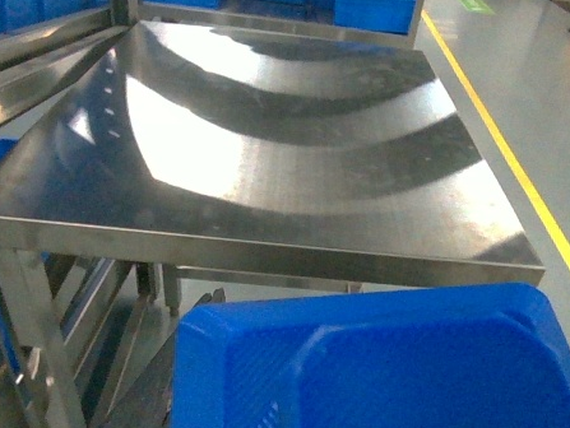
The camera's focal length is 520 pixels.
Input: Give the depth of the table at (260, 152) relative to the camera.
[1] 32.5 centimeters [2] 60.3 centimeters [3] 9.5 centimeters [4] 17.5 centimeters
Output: 2
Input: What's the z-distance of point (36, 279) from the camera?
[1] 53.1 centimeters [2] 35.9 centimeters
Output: 1
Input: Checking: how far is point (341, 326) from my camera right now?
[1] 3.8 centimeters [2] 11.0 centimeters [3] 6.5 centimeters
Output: 3
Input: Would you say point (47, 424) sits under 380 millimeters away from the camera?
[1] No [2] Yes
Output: 1
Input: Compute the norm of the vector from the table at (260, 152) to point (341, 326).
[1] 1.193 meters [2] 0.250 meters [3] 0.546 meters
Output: 3
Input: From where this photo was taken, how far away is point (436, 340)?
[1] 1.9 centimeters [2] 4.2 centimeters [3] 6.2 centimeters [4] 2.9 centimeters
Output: 3
